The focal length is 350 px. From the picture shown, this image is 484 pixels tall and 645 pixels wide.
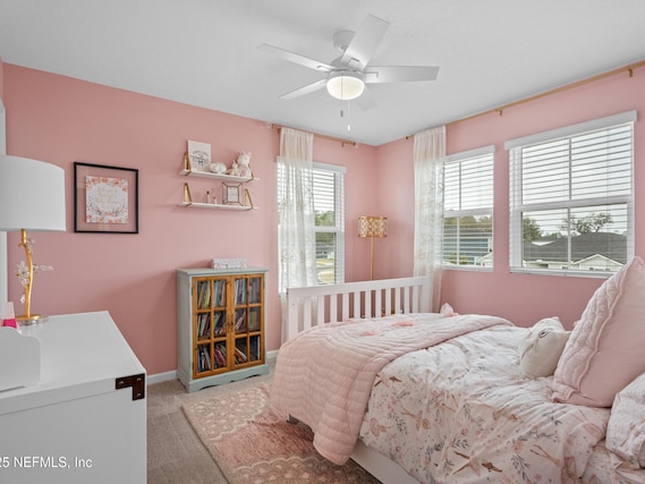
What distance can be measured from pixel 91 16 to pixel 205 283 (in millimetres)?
1949

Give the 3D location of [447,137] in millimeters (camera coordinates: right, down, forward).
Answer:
(1319, -1101, 3715)

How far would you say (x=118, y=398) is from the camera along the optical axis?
1031 mm

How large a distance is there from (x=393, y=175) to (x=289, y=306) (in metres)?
2.46

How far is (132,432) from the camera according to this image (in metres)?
1.05

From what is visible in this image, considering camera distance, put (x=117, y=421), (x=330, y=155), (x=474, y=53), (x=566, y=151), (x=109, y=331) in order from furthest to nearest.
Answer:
(x=330, y=155), (x=566, y=151), (x=474, y=53), (x=109, y=331), (x=117, y=421)

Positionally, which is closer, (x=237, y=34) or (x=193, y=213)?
(x=237, y=34)

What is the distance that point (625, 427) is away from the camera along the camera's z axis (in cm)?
103

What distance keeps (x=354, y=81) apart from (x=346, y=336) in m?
1.56

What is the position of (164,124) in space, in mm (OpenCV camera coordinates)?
(-1391, -1043, 3174)

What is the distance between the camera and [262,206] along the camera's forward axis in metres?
3.72

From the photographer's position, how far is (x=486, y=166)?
11.2 ft

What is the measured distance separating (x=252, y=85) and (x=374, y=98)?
1.04m

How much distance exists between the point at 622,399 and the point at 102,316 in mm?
2202

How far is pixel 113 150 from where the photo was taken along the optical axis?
9.70ft

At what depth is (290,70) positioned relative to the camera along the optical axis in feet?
8.56

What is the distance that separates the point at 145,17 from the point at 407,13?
147 centimetres

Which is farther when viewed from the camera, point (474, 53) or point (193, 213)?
point (193, 213)

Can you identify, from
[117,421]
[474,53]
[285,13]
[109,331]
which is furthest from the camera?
[474,53]

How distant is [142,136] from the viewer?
10.1ft

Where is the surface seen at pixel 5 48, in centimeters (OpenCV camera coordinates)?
(-207, -126, 236)

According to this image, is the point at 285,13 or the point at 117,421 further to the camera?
the point at 285,13

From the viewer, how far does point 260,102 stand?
10.6 feet
